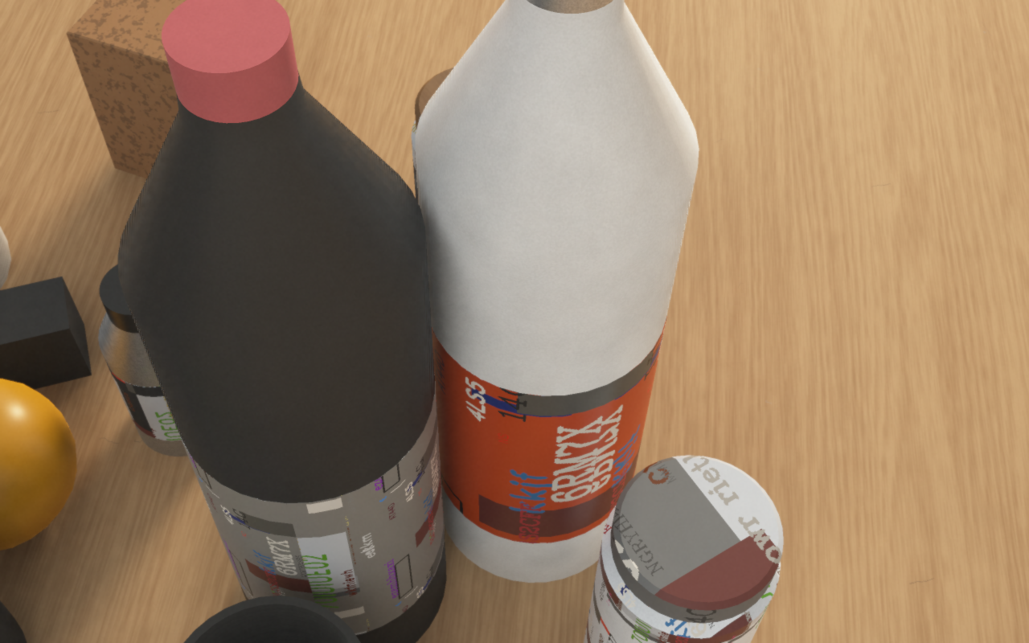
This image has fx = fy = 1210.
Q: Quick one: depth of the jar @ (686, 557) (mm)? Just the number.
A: 404
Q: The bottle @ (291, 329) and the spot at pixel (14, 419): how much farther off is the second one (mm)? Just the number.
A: 186
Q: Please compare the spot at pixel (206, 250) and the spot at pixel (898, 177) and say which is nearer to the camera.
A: spot at pixel (206, 250)
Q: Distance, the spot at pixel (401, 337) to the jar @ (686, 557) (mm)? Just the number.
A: 130
